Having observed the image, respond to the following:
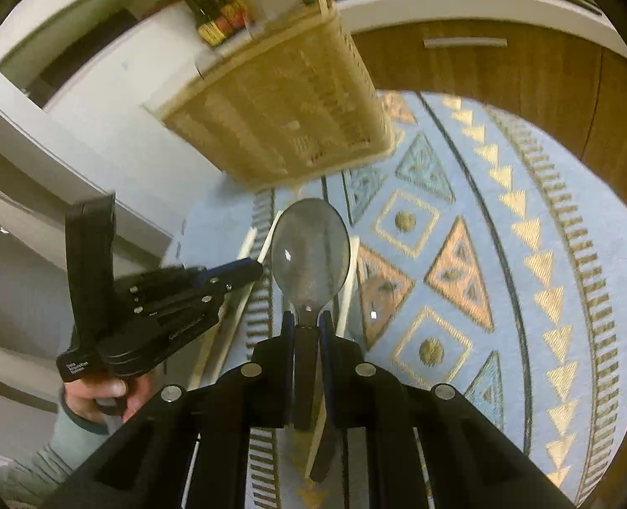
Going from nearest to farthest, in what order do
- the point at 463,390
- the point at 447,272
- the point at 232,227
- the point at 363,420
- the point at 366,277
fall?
the point at 363,420, the point at 463,390, the point at 447,272, the point at 366,277, the point at 232,227

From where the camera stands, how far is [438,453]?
49 mm

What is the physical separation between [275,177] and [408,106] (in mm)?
171

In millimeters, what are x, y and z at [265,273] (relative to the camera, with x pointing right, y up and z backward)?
(-45, -18, -243)

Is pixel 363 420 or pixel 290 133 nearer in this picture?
pixel 363 420

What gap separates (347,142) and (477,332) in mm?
187

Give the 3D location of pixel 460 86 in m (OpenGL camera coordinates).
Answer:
(0.259, 0.294, -0.326)

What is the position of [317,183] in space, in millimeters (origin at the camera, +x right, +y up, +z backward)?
(4, 72, -257)

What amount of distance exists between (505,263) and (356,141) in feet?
0.53

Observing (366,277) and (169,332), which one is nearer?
(169,332)

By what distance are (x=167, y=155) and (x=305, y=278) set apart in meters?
0.64

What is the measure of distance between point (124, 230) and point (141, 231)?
0.275 ft

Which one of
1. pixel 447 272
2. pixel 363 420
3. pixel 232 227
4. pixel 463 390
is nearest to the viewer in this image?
pixel 363 420

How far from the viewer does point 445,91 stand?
0.35 metres

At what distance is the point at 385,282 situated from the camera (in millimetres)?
185

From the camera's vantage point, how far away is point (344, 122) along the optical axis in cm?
19.7

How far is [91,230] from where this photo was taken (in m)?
0.10

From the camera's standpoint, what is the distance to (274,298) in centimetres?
22.7

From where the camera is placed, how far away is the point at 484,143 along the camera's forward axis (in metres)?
0.18

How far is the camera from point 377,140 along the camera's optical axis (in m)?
0.21

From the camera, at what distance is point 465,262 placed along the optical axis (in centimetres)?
16.1

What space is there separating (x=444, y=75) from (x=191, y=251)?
1.611ft

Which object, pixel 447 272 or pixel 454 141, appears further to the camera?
pixel 454 141
